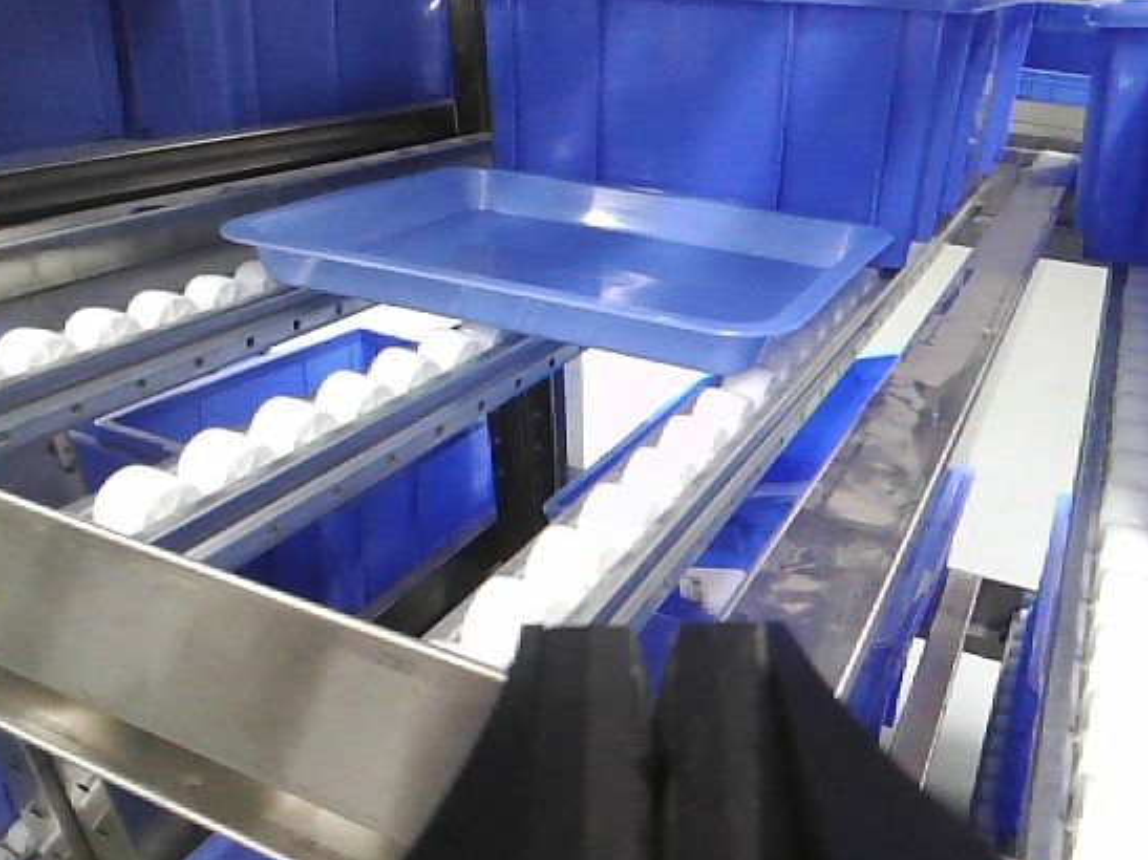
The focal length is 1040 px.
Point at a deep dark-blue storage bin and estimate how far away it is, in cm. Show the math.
Position in the image: (242, 36)
Opposite edges: (122, 41), (444, 12)
Apparent span = √((444 − 122)² + (41 − 12)²) = 323 px
True span ≈ 27.0 cm
Depth = focal length × true span / apparent span = 1040 × 27.0 / 323 = 86.9 cm
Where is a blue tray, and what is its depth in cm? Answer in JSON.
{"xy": [639, 273], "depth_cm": 64.3}
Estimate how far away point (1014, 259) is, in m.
0.632
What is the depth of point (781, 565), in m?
0.322
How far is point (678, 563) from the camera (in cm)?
37.2
